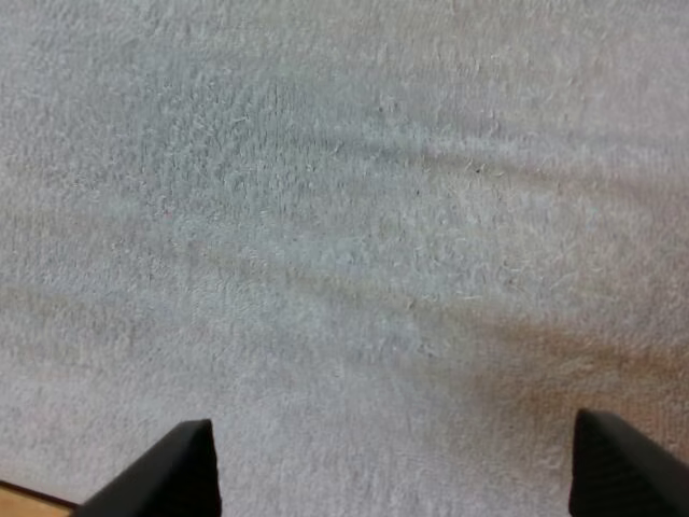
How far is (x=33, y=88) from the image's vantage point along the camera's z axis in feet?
1.245

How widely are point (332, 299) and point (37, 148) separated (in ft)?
0.654

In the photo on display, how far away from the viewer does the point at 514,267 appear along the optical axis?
289 millimetres

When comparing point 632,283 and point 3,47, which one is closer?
point 632,283

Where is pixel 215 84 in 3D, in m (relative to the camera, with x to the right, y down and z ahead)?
(-0.071, -0.095, 0.341)

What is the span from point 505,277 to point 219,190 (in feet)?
0.495

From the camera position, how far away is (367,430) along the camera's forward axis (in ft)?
1.005

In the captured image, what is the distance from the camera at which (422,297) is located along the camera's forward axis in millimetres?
301

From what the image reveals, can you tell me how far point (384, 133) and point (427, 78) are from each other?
0.032m

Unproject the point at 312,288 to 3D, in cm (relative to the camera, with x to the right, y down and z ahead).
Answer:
(-1.9, 0.9, 31.9)

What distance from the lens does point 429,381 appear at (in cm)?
29.8

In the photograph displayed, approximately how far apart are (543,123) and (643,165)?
45 millimetres

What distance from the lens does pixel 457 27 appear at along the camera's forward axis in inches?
12.00

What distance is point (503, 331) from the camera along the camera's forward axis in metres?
0.289

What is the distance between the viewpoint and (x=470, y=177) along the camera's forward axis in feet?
0.978

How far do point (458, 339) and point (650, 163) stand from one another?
0.110m

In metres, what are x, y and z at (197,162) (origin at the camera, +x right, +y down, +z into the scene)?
(-0.081, -0.056, 0.342)

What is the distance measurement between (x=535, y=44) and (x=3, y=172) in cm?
30.2

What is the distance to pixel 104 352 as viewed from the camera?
35.7 centimetres

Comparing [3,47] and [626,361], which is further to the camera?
[3,47]
